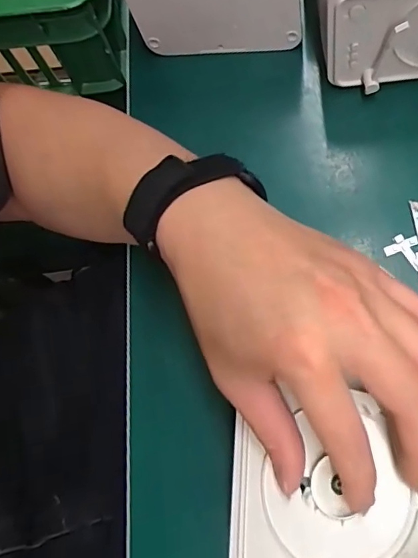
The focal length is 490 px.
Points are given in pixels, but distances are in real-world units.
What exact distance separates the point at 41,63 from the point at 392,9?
272 millimetres

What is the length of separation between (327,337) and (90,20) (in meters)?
0.293

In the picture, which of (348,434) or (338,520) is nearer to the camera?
(348,434)

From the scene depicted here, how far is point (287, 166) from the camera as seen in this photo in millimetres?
434

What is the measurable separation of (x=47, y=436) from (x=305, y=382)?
0.360m

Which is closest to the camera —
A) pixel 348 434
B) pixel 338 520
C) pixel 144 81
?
pixel 348 434

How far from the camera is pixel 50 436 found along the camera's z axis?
496 millimetres

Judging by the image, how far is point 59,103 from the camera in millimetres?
337

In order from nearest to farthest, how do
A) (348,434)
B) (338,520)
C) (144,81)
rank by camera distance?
(348,434), (338,520), (144,81)

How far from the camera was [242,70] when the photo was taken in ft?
1.297

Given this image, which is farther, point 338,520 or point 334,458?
point 338,520

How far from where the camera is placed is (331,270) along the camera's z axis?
210 millimetres

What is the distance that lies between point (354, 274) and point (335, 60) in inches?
7.51

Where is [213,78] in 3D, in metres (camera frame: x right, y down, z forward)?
(0.005, -0.174, 0.406)

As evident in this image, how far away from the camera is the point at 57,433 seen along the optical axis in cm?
49.6

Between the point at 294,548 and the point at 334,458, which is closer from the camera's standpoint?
the point at 334,458

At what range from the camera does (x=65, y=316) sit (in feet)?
1.864

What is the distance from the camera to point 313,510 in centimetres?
24.6

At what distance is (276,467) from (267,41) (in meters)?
0.304

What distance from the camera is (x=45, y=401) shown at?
509 mm

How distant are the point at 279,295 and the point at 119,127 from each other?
18.0 centimetres

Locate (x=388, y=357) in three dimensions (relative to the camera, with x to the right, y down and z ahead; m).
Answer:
(0.075, 0.031, 0.197)

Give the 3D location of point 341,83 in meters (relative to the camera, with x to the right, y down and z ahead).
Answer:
(0.101, -0.150, 0.345)
